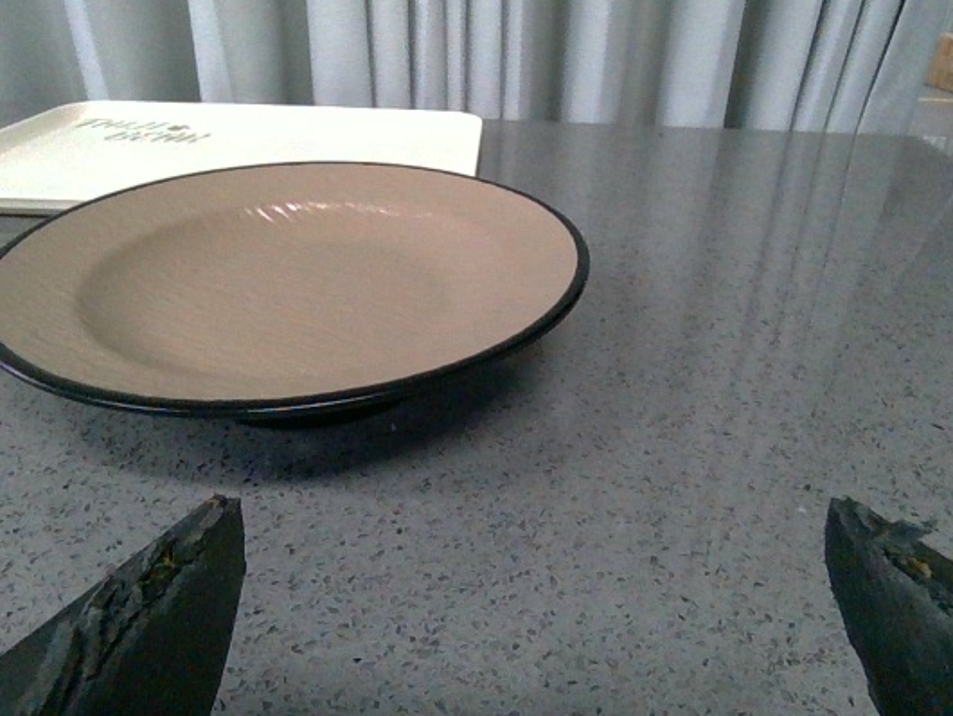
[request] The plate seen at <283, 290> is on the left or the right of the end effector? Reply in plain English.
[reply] To grasp the plate seen at <283, 290>, the jaws have to slide left.
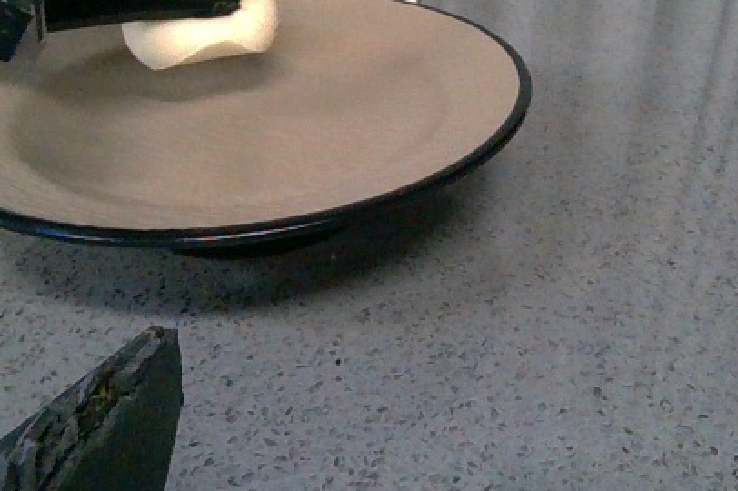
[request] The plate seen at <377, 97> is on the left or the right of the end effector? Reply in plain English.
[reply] To grasp the plate seen at <377, 97>, the jaws have to slide left.
